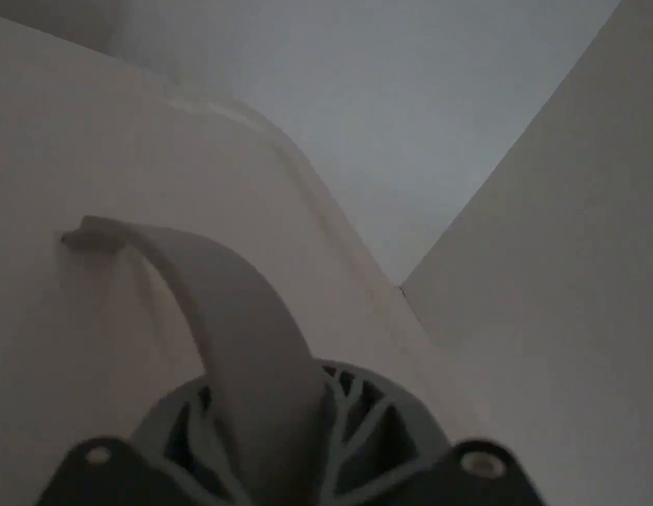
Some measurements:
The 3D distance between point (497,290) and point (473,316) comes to 0.050 m.
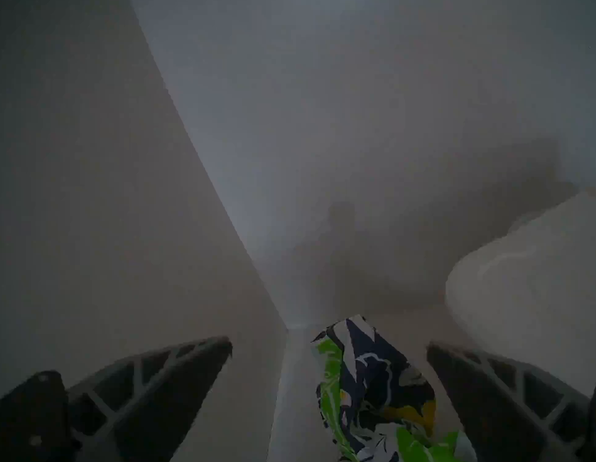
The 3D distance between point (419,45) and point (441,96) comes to 0.064 m.
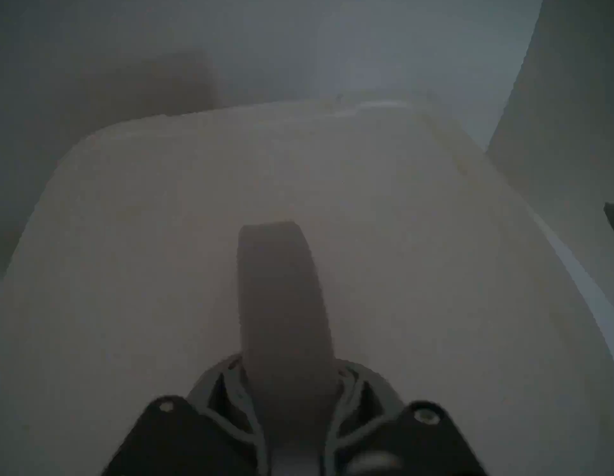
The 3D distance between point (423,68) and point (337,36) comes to 0.140 m.
